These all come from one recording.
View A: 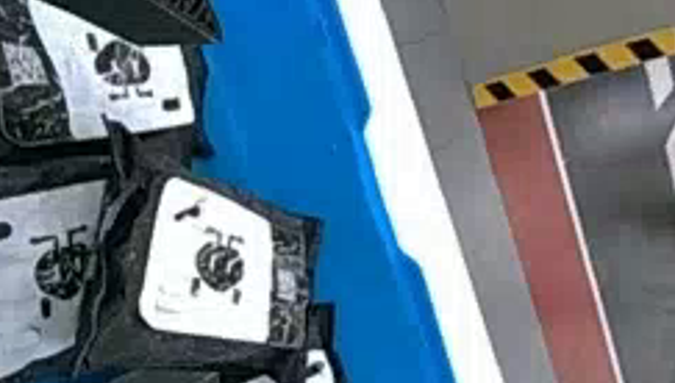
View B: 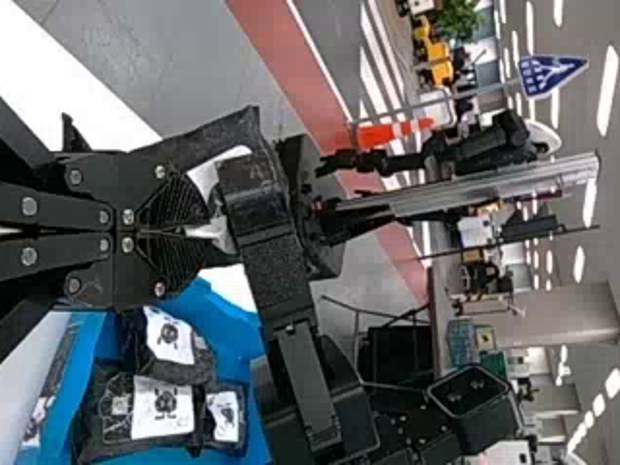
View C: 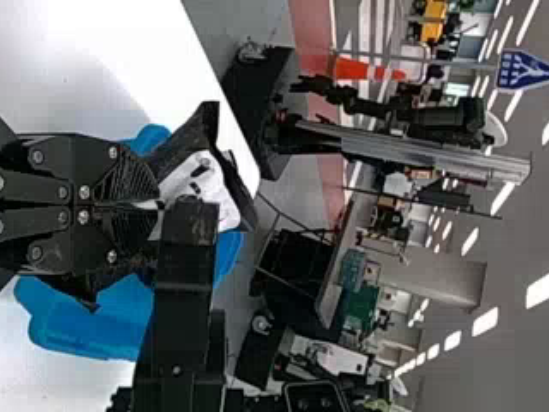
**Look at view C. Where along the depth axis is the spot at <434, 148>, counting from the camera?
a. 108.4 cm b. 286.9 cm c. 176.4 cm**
c. 176.4 cm

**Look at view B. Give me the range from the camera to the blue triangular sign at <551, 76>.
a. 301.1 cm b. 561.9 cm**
a. 301.1 cm

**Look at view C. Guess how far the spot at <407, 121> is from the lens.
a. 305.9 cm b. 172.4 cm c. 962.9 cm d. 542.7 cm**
b. 172.4 cm

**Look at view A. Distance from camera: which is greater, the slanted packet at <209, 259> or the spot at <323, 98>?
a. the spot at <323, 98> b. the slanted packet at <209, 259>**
a. the spot at <323, 98>

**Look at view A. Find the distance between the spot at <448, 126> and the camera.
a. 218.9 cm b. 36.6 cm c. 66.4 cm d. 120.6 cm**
a. 218.9 cm

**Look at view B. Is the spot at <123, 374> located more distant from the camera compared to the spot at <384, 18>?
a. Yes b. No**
b. No

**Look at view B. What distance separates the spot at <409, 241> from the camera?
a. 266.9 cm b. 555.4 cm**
b. 555.4 cm

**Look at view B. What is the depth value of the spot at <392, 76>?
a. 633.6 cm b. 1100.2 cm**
a. 633.6 cm

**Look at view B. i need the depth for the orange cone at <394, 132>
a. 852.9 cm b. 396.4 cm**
b. 396.4 cm

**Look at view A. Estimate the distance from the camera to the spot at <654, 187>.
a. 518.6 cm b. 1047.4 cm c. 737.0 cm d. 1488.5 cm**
a. 518.6 cm

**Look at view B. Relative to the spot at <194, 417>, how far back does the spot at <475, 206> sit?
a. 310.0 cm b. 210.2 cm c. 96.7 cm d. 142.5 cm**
d. 142.5 cm

